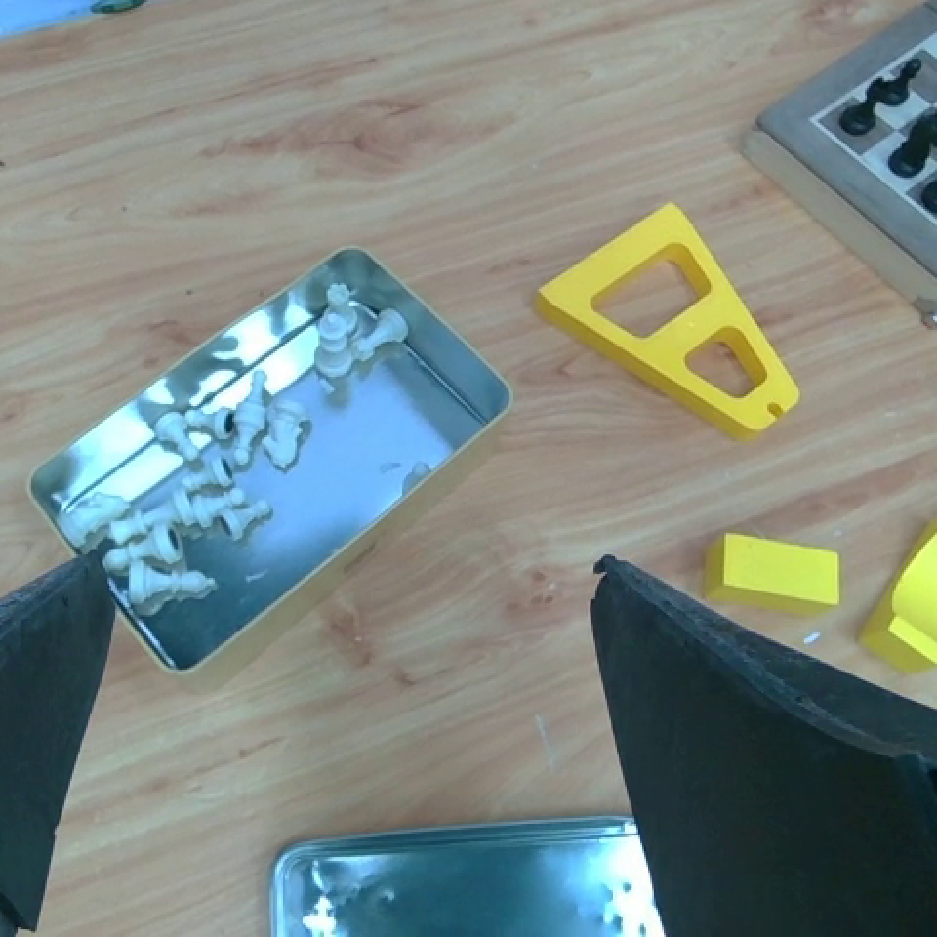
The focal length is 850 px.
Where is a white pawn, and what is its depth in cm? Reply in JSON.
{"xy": [289, 418], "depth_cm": 41.4}
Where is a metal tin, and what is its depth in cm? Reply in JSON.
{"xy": [500, 879], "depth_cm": 34.1}
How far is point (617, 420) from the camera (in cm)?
42.0
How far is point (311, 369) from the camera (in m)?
0.428
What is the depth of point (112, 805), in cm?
35.4
